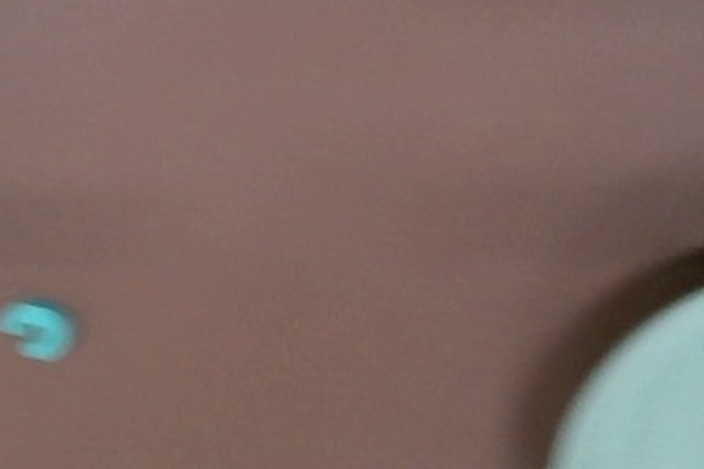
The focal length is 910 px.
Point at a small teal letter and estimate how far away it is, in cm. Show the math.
Position in the image: (38, 330)
Edge pixels: (14, 301), (66, 353)
Apparent size = sqrt((66 - 14)**2 + (353 - 301)**2) = 74 px
True size ~ 3.1 cm
Distance from the camera = focal length * true size / apparent size = 910 * 3.1 / 74 = 38.1 cm
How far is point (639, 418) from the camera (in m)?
0.37
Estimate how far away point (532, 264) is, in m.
0.36
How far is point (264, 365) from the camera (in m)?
0.38
